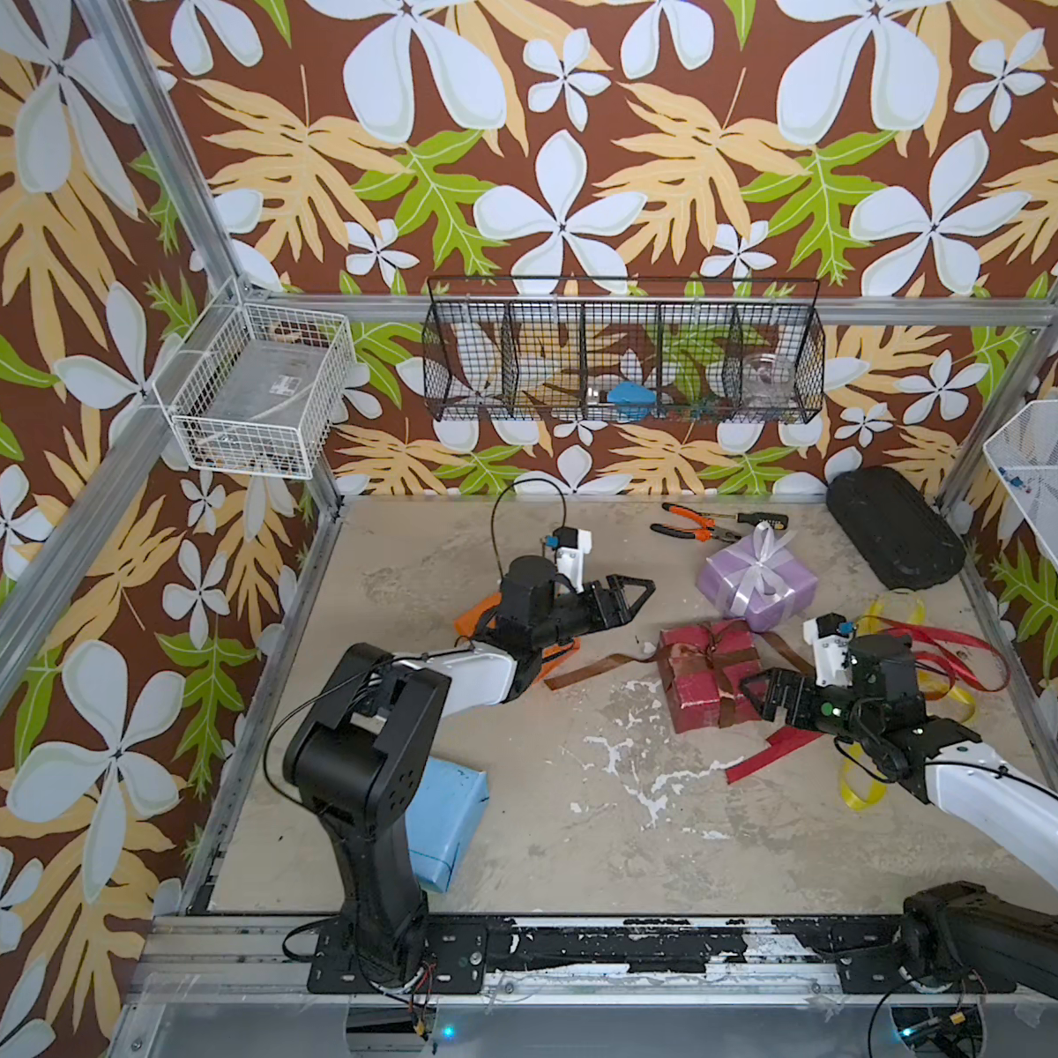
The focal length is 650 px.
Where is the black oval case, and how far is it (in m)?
(912, 544), 1.089 m
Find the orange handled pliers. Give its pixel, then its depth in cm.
(709, 531), 116.7 cm
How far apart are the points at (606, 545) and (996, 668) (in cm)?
66.5
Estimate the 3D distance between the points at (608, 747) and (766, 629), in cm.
31.5
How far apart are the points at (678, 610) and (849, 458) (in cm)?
45.0
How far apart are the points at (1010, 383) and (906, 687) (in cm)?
65.4
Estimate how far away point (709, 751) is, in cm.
92.6
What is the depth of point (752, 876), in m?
0.823
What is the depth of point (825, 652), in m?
0.808
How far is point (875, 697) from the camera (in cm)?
69.7
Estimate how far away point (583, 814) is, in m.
0.868
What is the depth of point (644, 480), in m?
1.248
